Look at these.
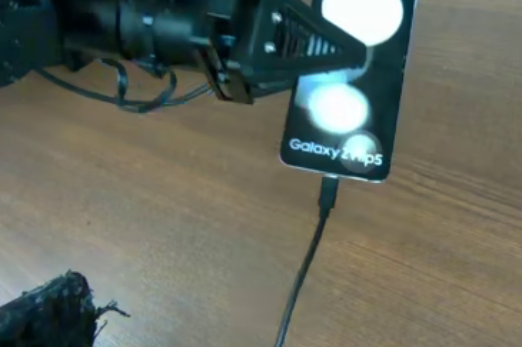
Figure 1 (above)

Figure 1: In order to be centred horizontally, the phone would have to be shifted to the left.
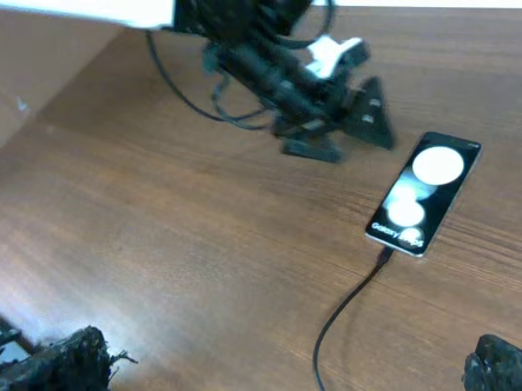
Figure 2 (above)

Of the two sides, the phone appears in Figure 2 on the right.
